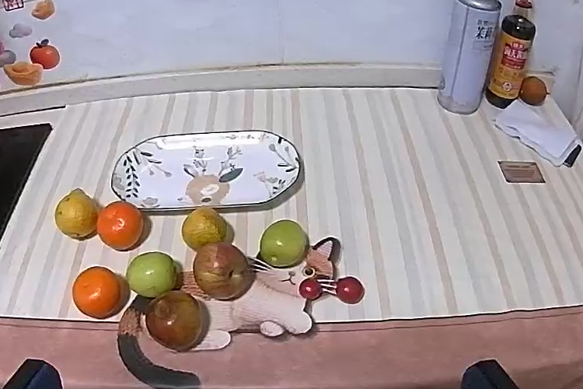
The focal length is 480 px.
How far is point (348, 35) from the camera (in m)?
0.784
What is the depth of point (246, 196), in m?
0.676
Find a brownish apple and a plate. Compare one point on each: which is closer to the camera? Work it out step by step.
Brownish apple: pixel (222, 271), depth ≈ 54.1 cm
Plate: pixel (248, 166), depth ≈ 71.8 cm
Comparison: 54.1 < 71.8
Closer to the camera: brownish apple
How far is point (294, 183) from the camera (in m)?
0.695
